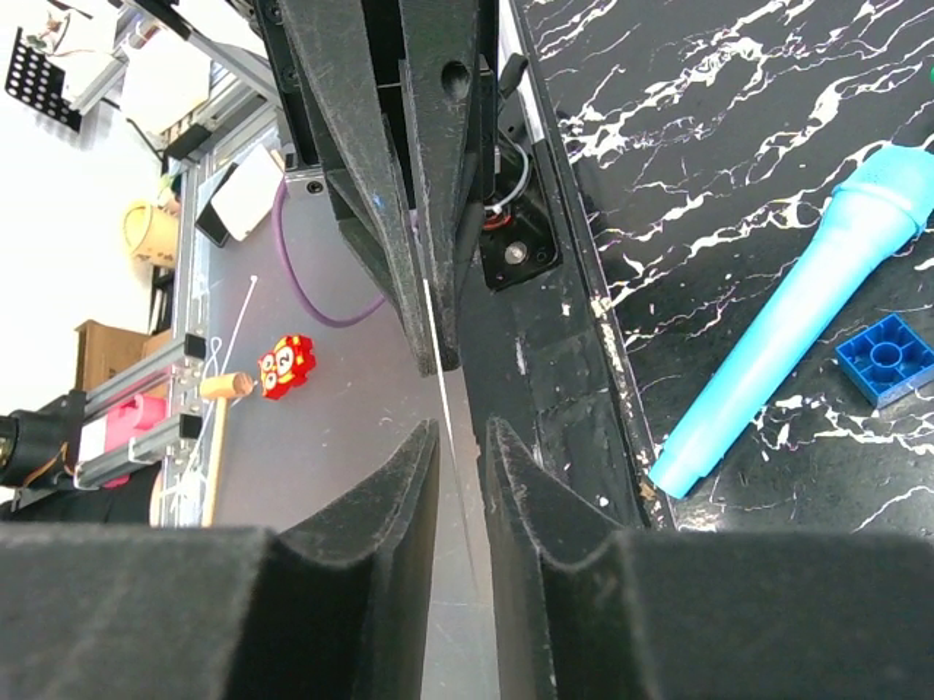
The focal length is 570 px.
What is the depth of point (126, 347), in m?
2.10
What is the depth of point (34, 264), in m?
2.14
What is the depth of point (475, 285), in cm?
50.7
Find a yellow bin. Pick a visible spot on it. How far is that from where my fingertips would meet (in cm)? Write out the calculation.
Where the fingertips would meet: pixel (462, 432), depth ≈ 14.9 cm
Yellow bin: pixel (151, 229), depth ≈ 229.7 cm
Ahead = object depth - fingertip depth = 229.7 - 14.9 = 214.8 cm
Right of the fingertips ≈ -128.0 cm
Down from the fingertips ≈ -53.1 cm
Distance = √(ahead² + right² + down²) = √(214.8² + (-128.0)² + (-53.1)²) = 255.6 cm
